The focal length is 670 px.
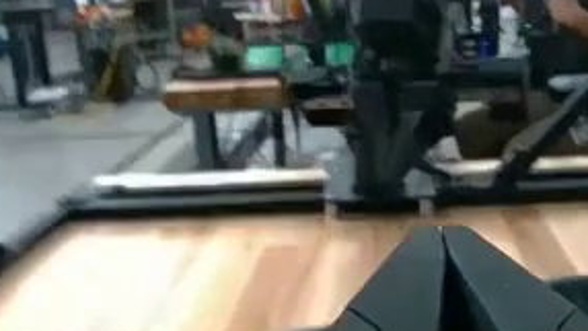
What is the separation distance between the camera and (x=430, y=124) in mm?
506

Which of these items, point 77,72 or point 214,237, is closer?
point 214,237

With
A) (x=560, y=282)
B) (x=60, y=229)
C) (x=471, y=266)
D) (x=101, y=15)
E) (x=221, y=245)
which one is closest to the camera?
(x=471, y=266)

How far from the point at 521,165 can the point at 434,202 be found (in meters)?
0.109

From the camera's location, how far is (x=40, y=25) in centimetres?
535.2

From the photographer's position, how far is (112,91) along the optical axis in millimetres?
5474

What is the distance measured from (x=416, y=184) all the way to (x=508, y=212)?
0.365 ft

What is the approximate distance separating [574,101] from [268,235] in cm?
37.7

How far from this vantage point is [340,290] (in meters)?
0.590

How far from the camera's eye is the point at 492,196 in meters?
0.753

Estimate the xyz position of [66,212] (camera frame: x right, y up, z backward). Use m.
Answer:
(-0.260, -0.054, -0.820)

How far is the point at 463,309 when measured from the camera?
0.277ft

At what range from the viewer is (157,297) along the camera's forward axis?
0.614 metres

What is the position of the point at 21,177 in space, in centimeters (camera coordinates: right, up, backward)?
(-150.7, -6.4, -397.0)

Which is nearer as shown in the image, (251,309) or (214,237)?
(251,309)

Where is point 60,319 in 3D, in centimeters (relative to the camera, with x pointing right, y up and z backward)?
(-19.1, -12.7, -58.8)

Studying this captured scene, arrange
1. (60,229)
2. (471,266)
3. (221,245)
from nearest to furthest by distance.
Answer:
(471,266) → (221,245) → (60,229)

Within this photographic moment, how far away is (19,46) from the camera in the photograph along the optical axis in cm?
532.5

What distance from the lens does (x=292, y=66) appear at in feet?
6.280

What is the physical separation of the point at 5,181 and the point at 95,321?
362.4cm

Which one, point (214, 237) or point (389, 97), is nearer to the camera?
point (389, 97)

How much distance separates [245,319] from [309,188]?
29.3 cm

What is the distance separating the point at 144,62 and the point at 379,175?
16.099 ft
